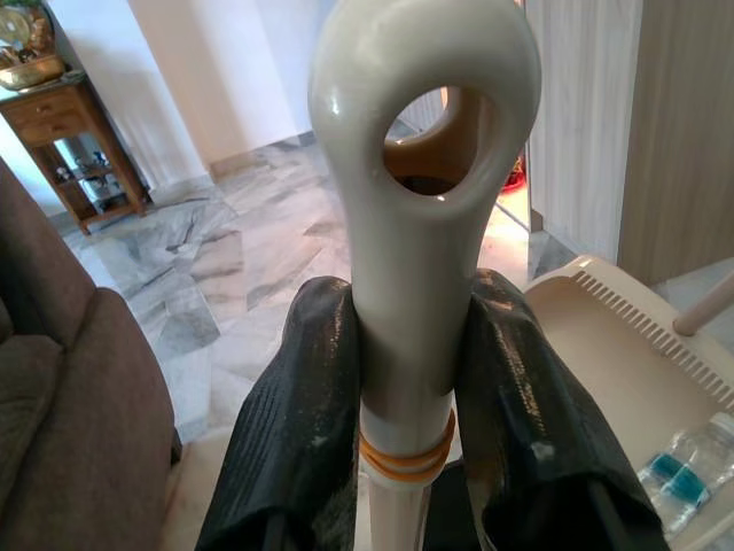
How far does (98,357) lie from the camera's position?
814 millimetres

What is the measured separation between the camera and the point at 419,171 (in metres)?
0.076

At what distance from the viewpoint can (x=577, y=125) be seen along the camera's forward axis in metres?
1.062

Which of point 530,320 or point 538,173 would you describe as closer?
point 530,320

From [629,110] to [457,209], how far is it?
3.270ft

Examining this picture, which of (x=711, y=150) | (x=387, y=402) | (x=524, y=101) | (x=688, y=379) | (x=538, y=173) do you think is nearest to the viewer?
(x=524, y=101)

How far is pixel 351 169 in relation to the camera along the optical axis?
0.064 m

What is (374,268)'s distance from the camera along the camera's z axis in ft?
0.236

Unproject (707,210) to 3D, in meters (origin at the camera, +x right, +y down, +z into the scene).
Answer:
(0.752, -0.139, 1.056)

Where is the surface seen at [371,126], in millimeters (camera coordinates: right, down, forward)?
(0, -19, 61)

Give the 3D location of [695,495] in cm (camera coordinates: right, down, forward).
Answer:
(27.5, 19.0, 40.1)

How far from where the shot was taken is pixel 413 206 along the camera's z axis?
0.063m

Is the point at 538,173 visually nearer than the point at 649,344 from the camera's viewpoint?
No

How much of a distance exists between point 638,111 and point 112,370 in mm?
1065

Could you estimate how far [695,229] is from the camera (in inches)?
42.48

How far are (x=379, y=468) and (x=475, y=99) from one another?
83 millimetres

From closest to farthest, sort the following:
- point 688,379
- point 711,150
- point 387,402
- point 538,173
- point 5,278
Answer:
point 387,402
point 688,379
point 5,278
point 711,150
point 538,173

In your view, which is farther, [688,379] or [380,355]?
[688,379]

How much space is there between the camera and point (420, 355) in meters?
0.081

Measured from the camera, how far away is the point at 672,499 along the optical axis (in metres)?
0.406

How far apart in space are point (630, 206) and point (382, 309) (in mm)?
1076

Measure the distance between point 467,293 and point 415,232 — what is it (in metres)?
0.018
